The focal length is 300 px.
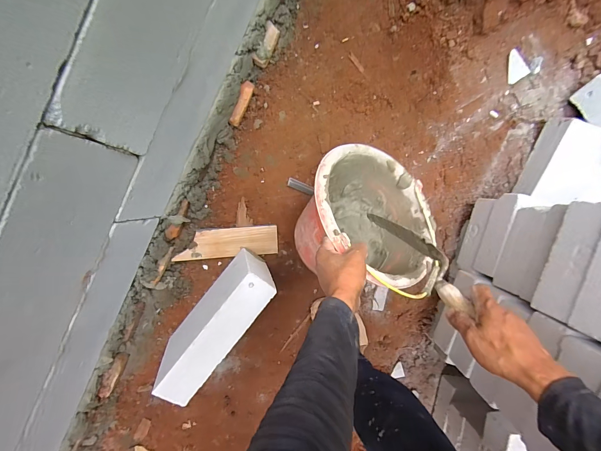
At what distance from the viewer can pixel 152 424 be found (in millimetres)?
802

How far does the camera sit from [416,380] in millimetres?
990

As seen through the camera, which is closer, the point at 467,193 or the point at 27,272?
the point at 27,272

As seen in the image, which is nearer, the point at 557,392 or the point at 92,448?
the point at 557,392

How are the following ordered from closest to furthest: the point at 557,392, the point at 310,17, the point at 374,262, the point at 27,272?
1. the point at 557,392
2. the point at 27,272
3. the point at 374,262
4. the point at 310,17

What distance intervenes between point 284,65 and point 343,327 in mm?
659

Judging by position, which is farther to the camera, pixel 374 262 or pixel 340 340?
pixel 374 262

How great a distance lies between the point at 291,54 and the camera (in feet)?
2.527

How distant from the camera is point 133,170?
0.472m

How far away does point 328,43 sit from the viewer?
77.0 cm

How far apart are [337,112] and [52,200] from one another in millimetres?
655

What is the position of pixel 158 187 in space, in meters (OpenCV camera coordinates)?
(-0.267, -0.071, 0.582)

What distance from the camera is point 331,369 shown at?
328mm

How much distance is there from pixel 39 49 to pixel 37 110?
0.163 feet

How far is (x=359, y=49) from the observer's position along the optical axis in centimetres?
76.5

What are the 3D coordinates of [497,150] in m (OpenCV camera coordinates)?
(0.511, -0.194, 0.777)

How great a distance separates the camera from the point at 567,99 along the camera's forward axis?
73.2 centimetres

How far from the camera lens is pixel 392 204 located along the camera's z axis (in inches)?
27.60

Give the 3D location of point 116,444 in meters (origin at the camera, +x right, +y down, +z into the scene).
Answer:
(-0.485, 0.580, 0.802)

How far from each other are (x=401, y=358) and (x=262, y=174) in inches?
28.64

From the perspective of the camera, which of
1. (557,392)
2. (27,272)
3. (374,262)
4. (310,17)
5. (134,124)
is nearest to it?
(557,392)

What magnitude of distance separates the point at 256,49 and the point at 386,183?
1.397 ft

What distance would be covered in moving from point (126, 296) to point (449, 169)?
86.2 centimetres
